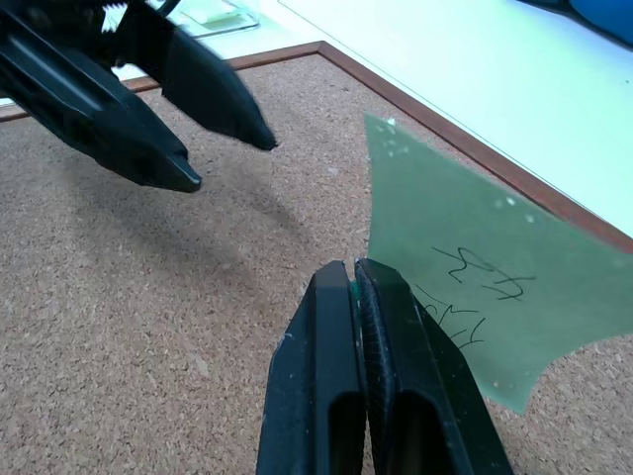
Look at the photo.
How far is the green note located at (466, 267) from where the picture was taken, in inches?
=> 3
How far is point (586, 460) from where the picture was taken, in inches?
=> 5
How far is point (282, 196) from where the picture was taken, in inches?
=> 8
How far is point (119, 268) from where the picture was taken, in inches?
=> 7
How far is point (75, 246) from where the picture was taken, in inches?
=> 7
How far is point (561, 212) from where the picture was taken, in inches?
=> 8
